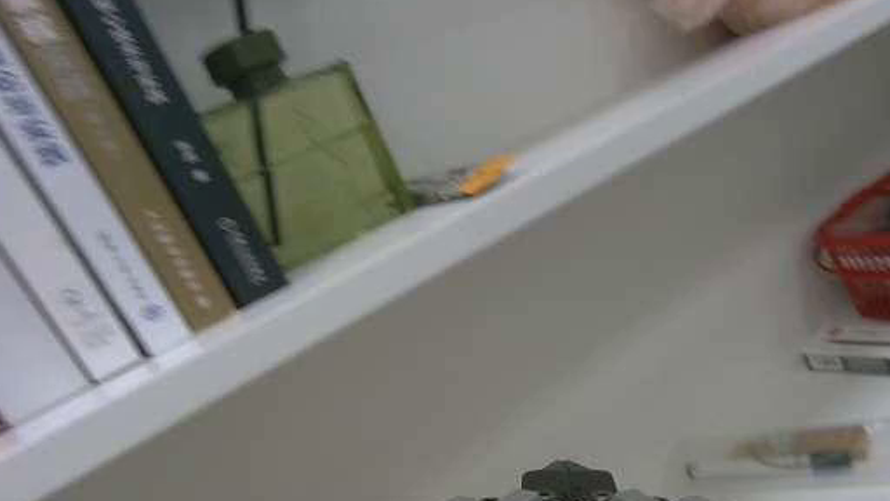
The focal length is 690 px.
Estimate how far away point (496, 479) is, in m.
0.590
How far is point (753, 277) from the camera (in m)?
0.714
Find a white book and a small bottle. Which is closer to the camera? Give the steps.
White book: at (25, 115), depth ≈ 26.9 cm
Small bottle: at (303, 148), depth ≈ 38.4 cm
Comparison: 26.9 < 38.4
Closer: white book
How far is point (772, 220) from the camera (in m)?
0.726
